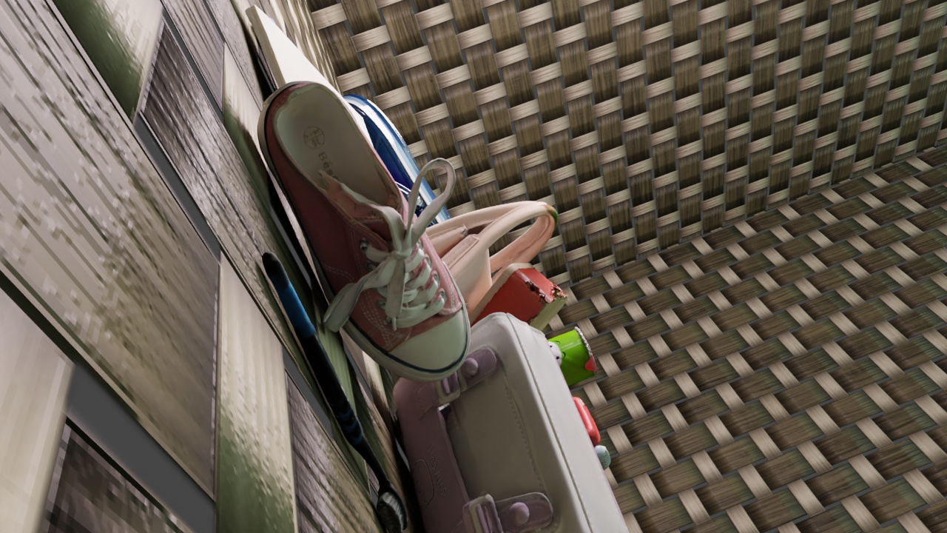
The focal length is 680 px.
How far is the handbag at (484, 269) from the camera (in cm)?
75.1
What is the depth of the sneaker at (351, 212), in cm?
45.9
